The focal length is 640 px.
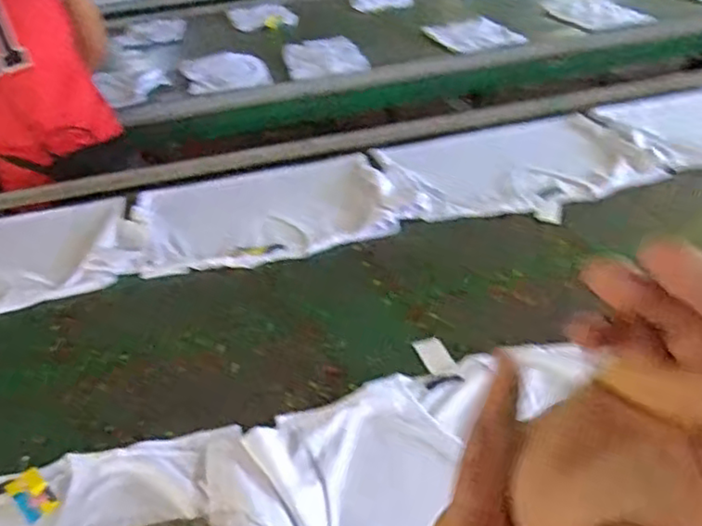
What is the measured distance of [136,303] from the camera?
1049mm

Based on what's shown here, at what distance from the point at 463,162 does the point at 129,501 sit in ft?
3.129

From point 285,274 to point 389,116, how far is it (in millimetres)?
1079

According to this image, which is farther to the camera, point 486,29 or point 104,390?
point 486,29

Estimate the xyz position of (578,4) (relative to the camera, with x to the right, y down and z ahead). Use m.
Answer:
(0.801, -0.916, 2.321)

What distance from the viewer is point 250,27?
2.490 m

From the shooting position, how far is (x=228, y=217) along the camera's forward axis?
1.223 metres

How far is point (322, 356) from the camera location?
2.993ft

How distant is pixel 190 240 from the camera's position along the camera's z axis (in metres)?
1.167

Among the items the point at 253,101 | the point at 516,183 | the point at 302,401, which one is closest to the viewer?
the point at 302,401

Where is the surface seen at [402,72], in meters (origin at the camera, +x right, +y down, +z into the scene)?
(0.155, -0.584, 1.983)

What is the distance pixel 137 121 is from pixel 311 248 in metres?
0.848

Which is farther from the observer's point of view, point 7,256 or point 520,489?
point 7,256

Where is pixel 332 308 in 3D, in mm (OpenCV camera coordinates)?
(-29, 71, 1000)

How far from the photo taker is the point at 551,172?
4.320ft

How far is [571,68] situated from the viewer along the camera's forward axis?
1927mm

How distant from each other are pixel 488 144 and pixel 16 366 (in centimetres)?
104.4

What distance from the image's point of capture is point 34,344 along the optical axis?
0.957 m

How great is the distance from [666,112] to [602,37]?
0.652 meters

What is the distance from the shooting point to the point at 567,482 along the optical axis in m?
0.223

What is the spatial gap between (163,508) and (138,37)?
7.327ft

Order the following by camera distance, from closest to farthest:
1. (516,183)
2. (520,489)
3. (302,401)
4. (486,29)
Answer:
(520,489) < (302,401) < (516,183) < (486,29)

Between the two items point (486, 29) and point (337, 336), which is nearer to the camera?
point (337, 336)
